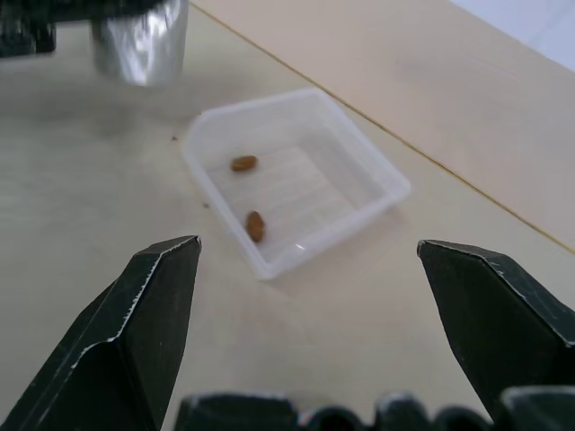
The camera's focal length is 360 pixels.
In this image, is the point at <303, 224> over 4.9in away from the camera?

yes

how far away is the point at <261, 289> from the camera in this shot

8.1in

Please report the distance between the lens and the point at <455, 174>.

12.7in

